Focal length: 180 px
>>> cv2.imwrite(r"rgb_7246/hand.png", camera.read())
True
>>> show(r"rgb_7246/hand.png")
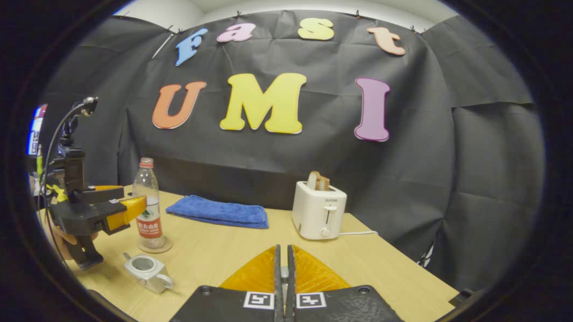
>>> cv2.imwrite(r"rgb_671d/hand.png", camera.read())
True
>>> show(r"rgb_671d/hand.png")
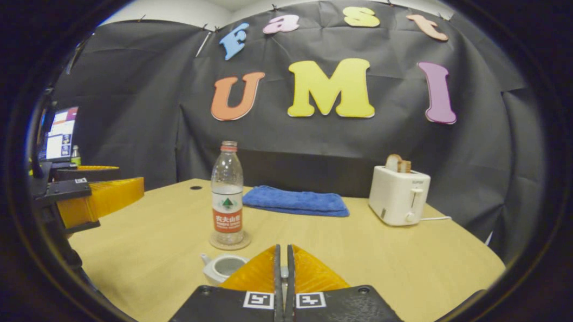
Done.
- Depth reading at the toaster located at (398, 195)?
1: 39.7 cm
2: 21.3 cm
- 1
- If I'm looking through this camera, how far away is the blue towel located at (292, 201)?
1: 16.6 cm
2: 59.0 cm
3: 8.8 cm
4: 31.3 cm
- 2
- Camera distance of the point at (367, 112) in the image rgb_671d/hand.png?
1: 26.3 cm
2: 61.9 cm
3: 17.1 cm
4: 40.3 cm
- 2
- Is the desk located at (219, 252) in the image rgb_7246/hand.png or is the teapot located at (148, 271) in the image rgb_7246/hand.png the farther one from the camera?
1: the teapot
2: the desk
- 2
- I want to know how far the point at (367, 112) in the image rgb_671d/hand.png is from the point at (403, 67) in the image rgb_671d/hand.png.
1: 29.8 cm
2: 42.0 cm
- 1
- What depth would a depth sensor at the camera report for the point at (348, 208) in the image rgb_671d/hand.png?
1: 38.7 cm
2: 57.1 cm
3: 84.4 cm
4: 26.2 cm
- 2
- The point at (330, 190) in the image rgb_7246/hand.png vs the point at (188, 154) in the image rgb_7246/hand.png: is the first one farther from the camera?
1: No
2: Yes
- 1
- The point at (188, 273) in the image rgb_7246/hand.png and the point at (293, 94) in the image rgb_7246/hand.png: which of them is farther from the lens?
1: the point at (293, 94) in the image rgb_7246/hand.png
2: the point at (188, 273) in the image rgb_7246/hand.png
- 1
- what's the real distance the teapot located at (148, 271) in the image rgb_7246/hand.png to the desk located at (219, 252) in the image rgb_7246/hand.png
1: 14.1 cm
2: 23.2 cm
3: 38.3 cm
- 2
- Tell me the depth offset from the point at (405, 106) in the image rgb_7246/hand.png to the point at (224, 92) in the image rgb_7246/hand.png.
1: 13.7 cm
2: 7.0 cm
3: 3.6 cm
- 1
